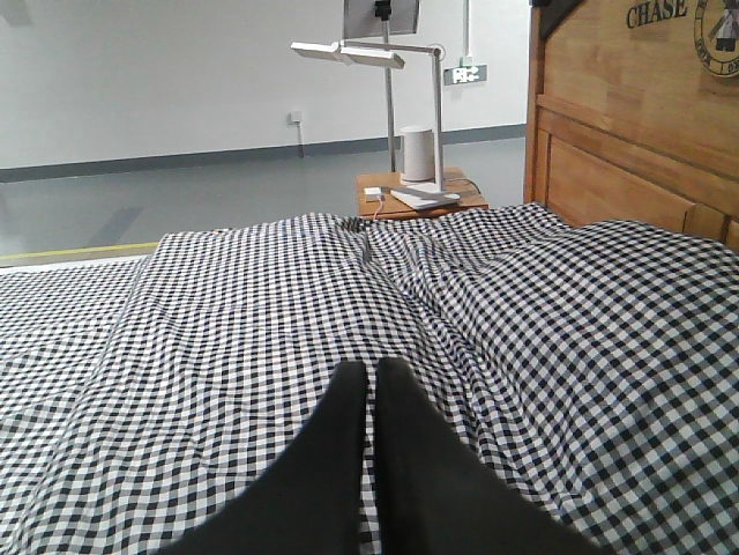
### What's the distance from my viewpoint to the surface at (x=565, y=518)? Tell me briefly.
I'd say 583 mm.

### What is the distance between the surface at (x=553, y=253) and the surface at (x=567, y=31), measured point to point? Tell me briefly.
Somewhere around 636 mm.

### Is it the surface at (x=232, y=300) or the surface at (x=567, y=31) that's closer to the camera? Tell me briefly.
The surface at (x=232, y=300).

